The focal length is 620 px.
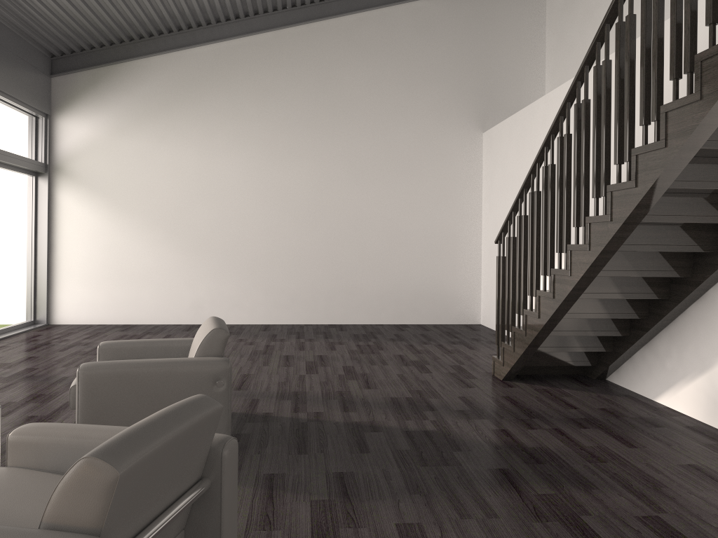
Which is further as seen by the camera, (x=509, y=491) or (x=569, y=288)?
(x=569, y=288)

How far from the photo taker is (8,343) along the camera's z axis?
7.39 meters

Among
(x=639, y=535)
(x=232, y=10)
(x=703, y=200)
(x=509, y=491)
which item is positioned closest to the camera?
(x=639, y=535)

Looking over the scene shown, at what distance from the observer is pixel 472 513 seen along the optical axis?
2825 mm

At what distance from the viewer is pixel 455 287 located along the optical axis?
9.71 meters

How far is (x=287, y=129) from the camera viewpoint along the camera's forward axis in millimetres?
9470

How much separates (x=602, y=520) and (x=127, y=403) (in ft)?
8.16

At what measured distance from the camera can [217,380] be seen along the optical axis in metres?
3.58

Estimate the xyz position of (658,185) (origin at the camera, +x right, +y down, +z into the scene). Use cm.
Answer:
(157, -31, 326)

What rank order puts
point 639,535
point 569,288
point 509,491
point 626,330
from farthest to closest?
point 626,330, point 569,288, point 509,491, point 639,535

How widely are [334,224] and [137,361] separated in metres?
6.17

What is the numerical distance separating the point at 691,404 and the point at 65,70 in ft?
29.5

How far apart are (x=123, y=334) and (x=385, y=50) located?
5667mm

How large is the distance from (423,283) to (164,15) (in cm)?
538

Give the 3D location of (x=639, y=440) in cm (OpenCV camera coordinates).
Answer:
(177, 124, 391)

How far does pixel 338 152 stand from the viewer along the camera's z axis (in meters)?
9.54

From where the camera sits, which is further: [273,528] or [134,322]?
[134,322]

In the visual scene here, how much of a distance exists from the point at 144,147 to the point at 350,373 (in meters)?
5.31

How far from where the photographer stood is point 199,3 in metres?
8.52

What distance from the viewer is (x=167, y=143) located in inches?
366

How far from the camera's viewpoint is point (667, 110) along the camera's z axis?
311cm

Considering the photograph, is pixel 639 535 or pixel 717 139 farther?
pixel 717 139

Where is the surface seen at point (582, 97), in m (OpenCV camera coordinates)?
(2.26, -1.49, 6.30)
